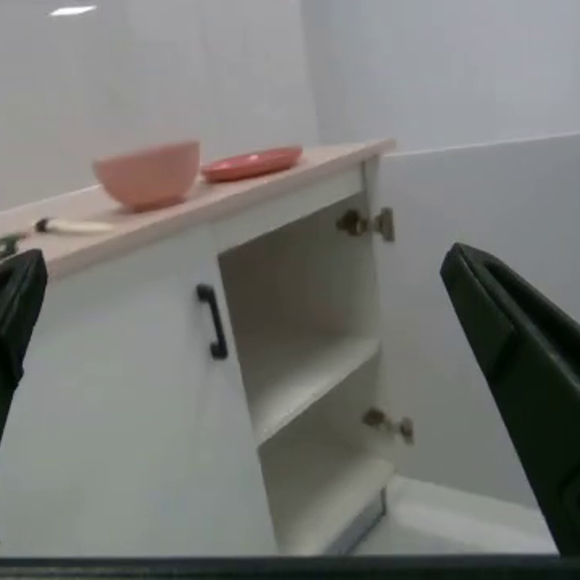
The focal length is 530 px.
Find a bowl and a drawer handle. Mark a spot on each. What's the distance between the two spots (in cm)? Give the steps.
Bowl: pixel (145, 176), depth ~ 65.9 cm
Drawer handle: pixel (207, 295), depth ~ 68.5 cm
Gap in the image plane ~ 16.6 cm
Depth gap = 68.5 - 65.9 = 2.6 cm
Distance = sqrt(gap in the image plane**2 + depth gap**2) = sqrt(16.6**2 + 2.6**2) = 16.8 cm
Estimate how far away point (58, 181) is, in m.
1.182
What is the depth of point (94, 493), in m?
0.607
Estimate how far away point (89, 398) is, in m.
0.592
